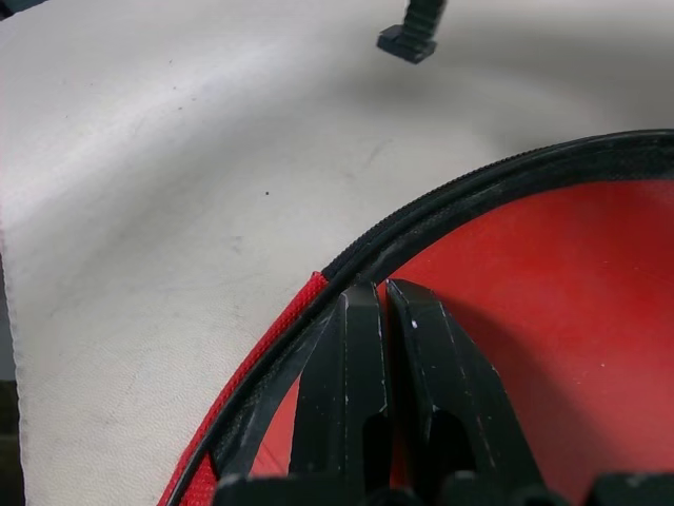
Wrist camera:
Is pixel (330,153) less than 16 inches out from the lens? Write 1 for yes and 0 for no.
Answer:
1
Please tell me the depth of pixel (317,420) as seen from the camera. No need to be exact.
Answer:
about 6 centimeters
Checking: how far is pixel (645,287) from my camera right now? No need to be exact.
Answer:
about 10 centimeters
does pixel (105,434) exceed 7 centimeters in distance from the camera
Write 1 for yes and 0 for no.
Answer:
1
